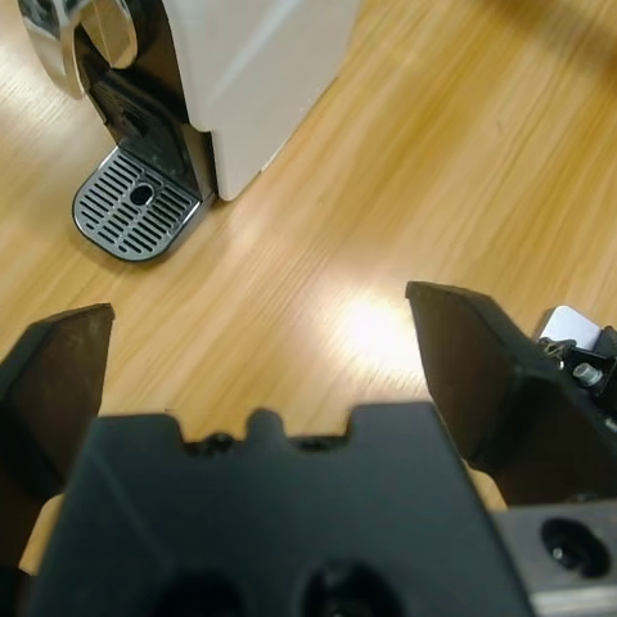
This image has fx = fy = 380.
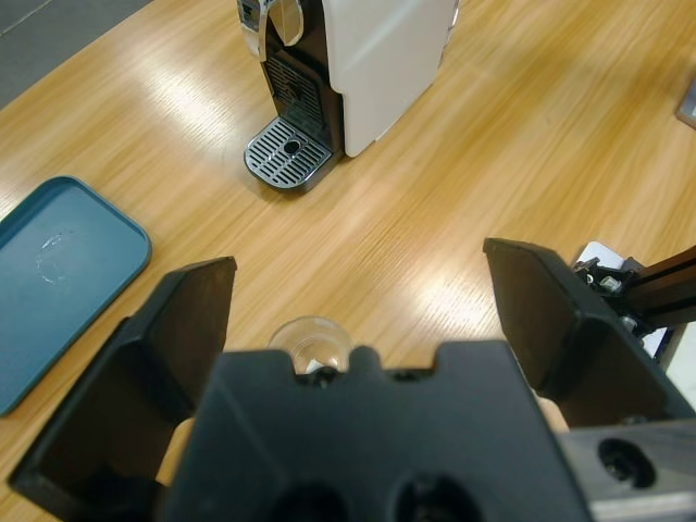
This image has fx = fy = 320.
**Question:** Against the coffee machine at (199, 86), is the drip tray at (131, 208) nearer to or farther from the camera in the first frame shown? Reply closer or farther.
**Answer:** Farther

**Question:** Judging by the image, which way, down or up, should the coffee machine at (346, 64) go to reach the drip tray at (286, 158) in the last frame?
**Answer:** Down

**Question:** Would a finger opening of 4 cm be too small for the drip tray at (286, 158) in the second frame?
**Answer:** Yep

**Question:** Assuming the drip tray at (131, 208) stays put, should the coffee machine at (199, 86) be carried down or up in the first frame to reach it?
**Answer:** Down

